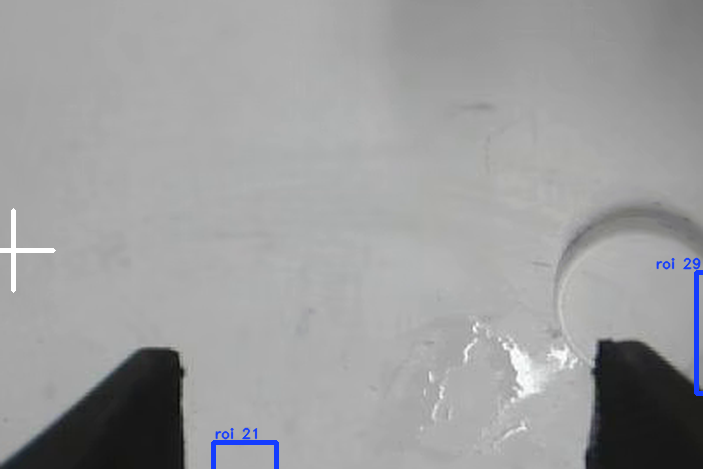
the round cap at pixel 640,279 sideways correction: 64 millimeters to the right
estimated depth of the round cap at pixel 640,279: 211 millimeters
